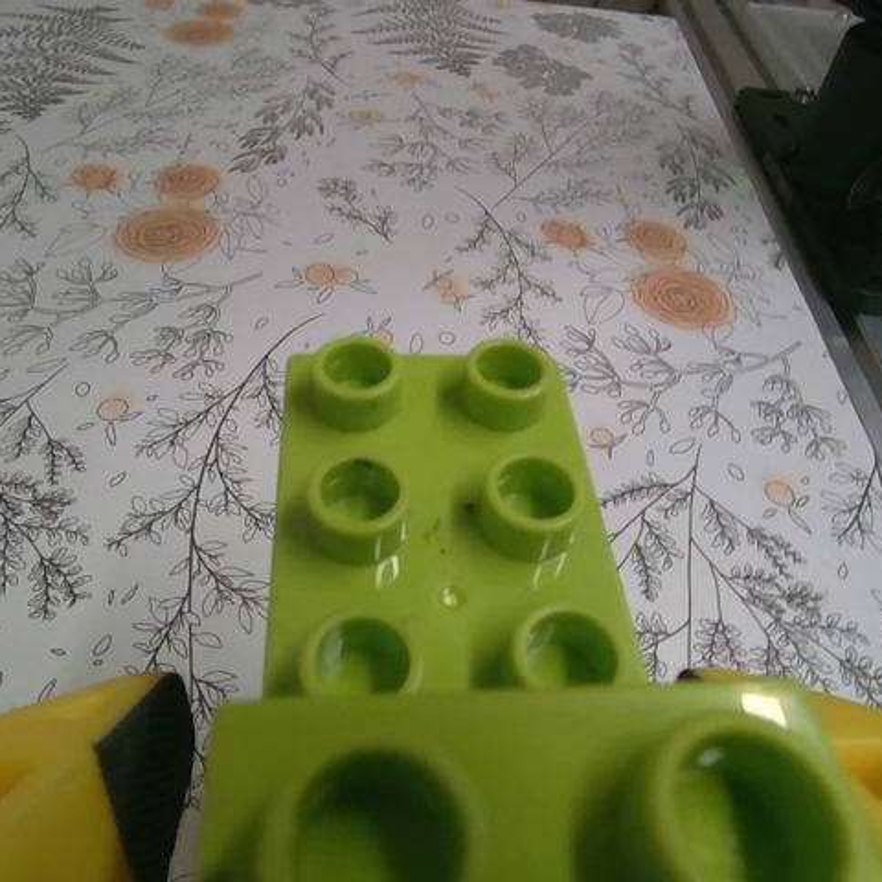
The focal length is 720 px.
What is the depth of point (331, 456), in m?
0.09
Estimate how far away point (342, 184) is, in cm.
31.6
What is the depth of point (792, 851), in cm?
5.2
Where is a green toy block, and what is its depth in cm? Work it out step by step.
Position in the image: (443, 561)
Edges: (277, 519), (597, 508)
Size in pixels = √((597 - 277)² + (519 - 508)²) = 320 px
Physical size ≈ 3.8 cm
Distance = focal length · physical size / size in pixels = 720 · 3.8 / 320 = 8.6 cm
